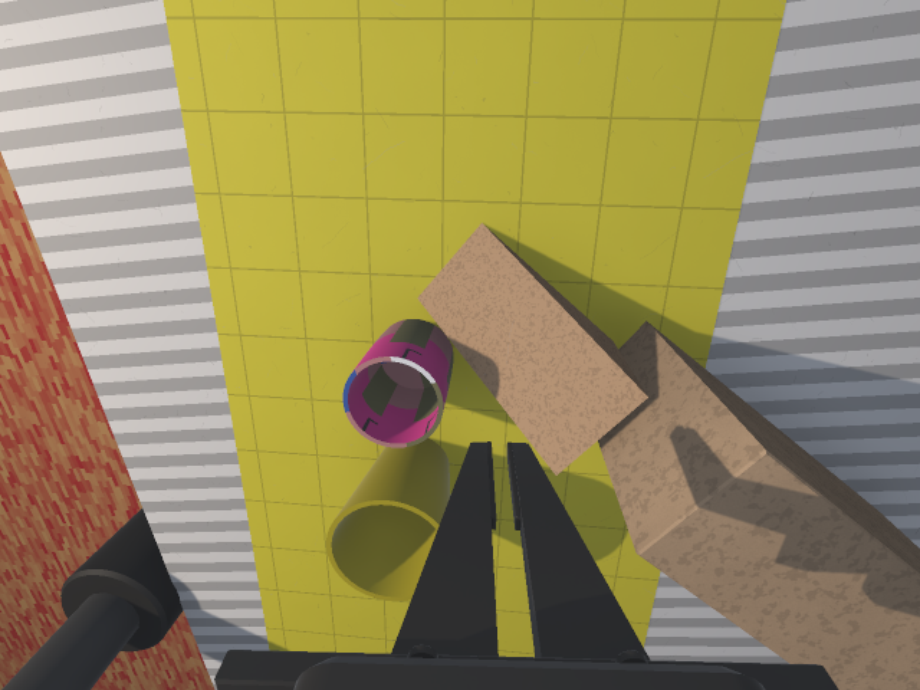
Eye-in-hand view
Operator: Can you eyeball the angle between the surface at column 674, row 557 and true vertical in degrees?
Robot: ~90 deg.
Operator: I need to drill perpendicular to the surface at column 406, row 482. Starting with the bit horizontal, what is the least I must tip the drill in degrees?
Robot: ~7 deg.
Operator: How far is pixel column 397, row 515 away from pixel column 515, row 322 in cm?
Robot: ~15.9 cm.
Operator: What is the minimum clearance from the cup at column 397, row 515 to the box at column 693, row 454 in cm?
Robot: ~9.2 cm.
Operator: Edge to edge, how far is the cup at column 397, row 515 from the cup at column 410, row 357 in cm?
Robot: ~2.4 cm.
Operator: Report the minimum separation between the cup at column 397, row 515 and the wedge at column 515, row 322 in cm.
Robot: ~6.3 cm.
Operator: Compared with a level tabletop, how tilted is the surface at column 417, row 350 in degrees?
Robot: ~90 deg.
